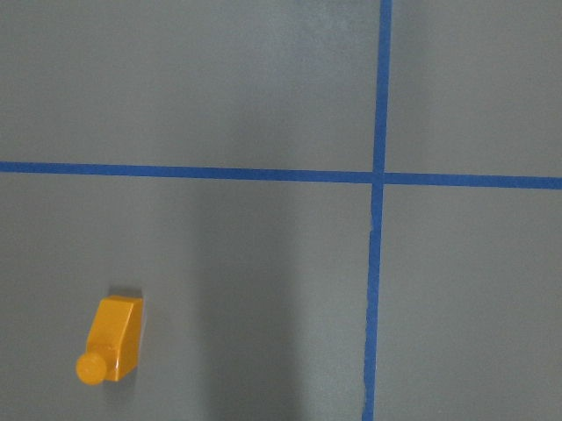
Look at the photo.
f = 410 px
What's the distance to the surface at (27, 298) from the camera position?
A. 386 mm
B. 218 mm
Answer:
A. 386 mm
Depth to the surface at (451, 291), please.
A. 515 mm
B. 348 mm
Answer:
B. 348 mm
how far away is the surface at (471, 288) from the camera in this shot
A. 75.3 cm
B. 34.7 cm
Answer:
B. 34.7 cm
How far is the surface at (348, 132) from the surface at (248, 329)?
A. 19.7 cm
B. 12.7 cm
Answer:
A. 19.7 cm
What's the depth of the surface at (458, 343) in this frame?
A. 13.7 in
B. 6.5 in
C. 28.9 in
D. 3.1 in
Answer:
A. 13.7 in
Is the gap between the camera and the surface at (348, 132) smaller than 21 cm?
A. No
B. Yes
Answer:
A. No
